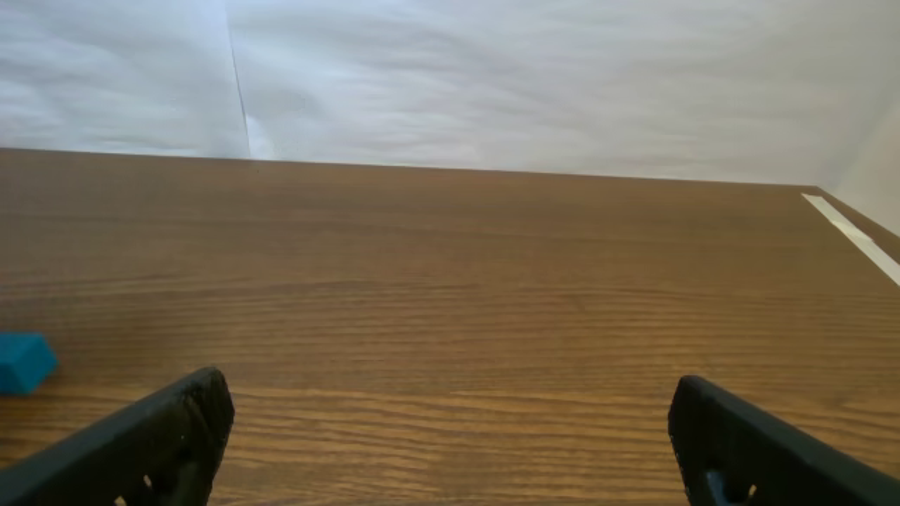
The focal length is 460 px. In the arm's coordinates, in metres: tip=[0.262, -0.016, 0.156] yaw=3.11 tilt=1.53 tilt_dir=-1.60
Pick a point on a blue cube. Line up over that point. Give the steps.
Blue cube: pixel (26, 356)
Spot straight below the gripper: below the picture
Offset right in the picture: about -0.257 m
Offset up in the picture: about 0.137 m
Picture right, in the arm's axes = (cos(yaw), sin(yaw)) = (cos(3.11), sin(3.11)) = (-1.000, 0.032)
Picture up, in the arm's axes = (-sin(yaw), cos(yaw)) = (-0.032, -1.000)
Move = offset right * picture right + offset up * picture up = -0.257 * (-1.000, 0.032) + 0.137 * (-0.032, -1.000) = (0.253, -0.145) m
New position = tip + move = (0.262, -0.016) + (0.253, -0.145) = (0.515, -0.161) m
Distance to move = sqrt(0.253^2 + (-0.145)^2) = 0.292 m
Lined up before the move (within 0.02 m)? 0.292 >= 0.02, so no
